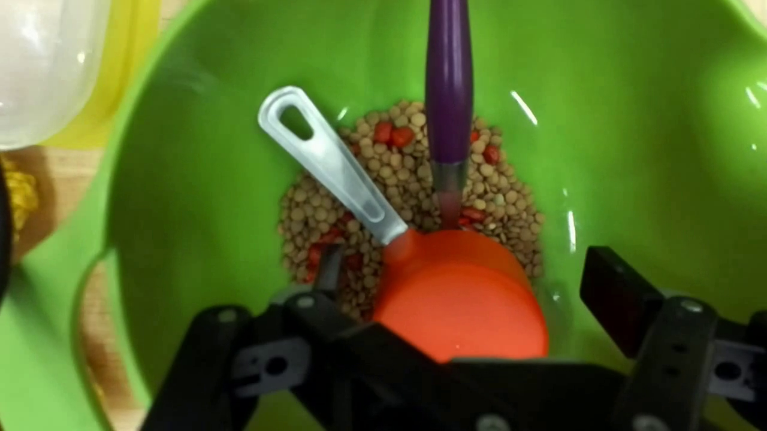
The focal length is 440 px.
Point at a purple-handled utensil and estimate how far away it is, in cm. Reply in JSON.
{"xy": [448, 54], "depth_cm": 12.8}
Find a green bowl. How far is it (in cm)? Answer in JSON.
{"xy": [635, 129], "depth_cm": 15.8}
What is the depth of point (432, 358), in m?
0.088
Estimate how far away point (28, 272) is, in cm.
11.9
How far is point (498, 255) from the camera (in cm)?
15.7
